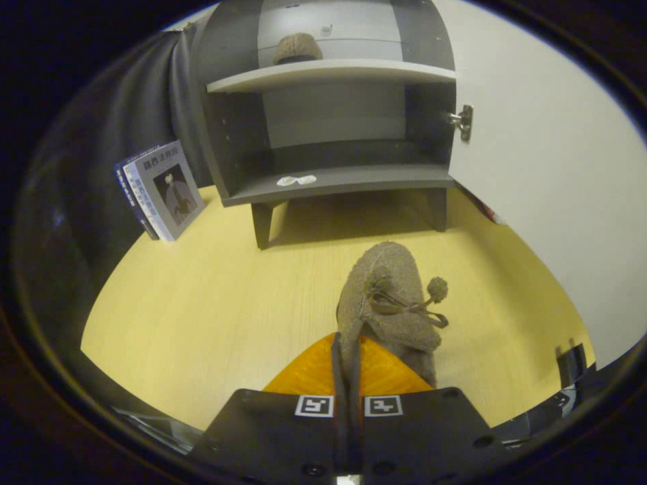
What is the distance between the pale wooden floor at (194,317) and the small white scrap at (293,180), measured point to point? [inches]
Straight line: 11.3 inches.
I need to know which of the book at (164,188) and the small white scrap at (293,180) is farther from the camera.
I think the book.
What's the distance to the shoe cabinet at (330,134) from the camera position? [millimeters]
Somewhere near 506 millimeters.
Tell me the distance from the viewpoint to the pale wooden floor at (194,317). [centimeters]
Somewhere near 29.0 centimeters.
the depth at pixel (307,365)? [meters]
Close to 0.101 meters.
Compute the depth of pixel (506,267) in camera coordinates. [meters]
Somewhere near 0.276 meters.
